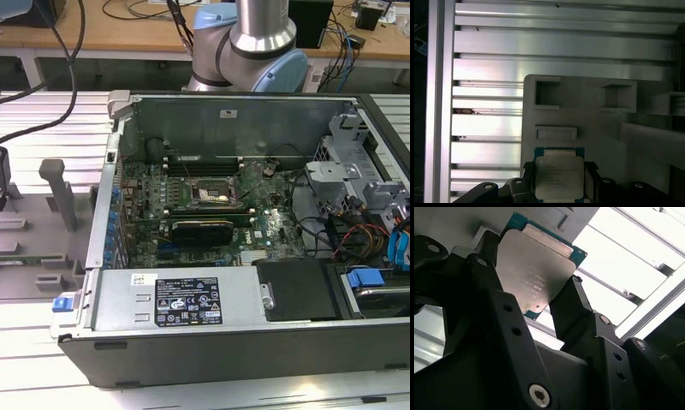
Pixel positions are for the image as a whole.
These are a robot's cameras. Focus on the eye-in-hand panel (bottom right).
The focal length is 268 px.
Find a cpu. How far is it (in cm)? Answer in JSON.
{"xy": [536, 273], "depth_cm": 14.2}
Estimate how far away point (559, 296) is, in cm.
14.8
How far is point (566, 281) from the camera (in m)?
0.145
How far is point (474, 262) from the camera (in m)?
0.108
